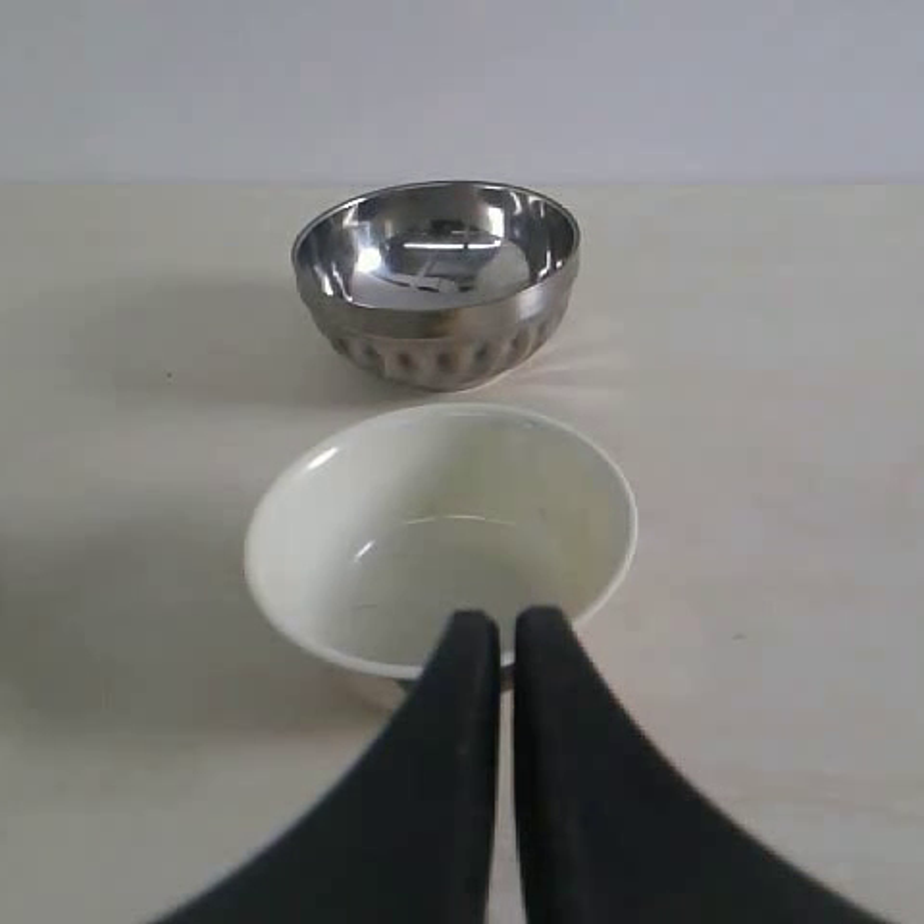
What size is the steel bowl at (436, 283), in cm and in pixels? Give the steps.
Actual size ≈ 12.2 cm
Edges: (299, 285), (570, 285)
Size in the image = 570 - 299 = 271 px
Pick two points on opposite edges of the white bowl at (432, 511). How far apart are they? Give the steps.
Actual size ≈ 12.4 cm
Edges: (256, 601), (624, 481)
Size in the image = √((624 - 256)² + (601 - 481)²) = 387 px
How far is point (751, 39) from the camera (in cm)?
59.8
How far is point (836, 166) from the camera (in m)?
0.645
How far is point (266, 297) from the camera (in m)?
0.556
